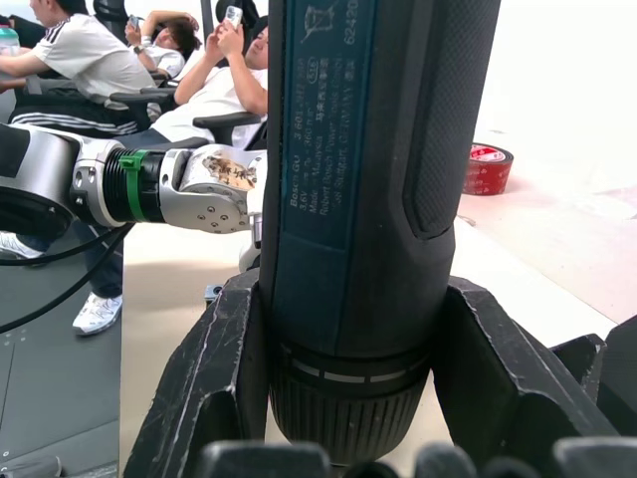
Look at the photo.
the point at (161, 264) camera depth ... 14.2 in
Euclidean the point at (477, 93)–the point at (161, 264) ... 13.8 in
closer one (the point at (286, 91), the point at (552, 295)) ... The point at (286, 91)
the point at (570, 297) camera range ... 14.0 in
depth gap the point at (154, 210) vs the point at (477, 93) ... 8.6 in
